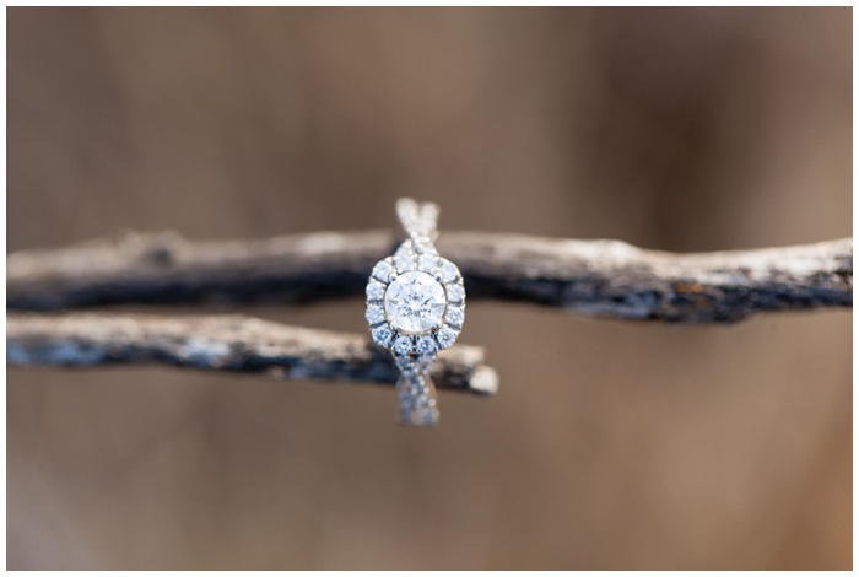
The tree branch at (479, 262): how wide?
0.7 cm
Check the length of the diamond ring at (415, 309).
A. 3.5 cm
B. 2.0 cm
B
